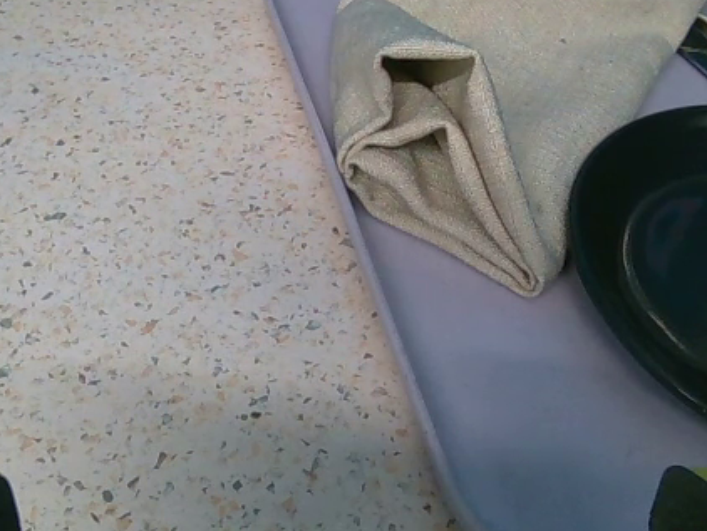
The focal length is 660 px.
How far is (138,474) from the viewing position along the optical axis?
0.169 metres

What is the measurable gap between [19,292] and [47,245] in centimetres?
2.0

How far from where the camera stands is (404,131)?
0.208 metres

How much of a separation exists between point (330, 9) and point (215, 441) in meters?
0.216

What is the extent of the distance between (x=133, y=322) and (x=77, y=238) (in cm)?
4.1

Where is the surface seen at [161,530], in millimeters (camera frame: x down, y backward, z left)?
(66, -161, 48)

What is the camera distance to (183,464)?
0.171 m

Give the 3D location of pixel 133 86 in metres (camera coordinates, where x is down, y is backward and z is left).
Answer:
(-0.075, -0.268, 0.092)

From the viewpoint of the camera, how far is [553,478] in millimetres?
174

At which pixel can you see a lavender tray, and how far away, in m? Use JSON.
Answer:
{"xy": [490, 419], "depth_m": 0.183}

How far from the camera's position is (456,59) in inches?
7.58

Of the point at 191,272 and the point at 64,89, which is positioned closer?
the point at 191,272

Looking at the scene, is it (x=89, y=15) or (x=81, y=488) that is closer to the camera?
(x=81, y=488)

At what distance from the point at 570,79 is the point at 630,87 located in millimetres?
27

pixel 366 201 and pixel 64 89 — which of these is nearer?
pixel 366 201

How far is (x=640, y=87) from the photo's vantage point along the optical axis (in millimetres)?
266

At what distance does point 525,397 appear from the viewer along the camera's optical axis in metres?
0.188

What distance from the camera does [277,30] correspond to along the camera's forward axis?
28.9cm
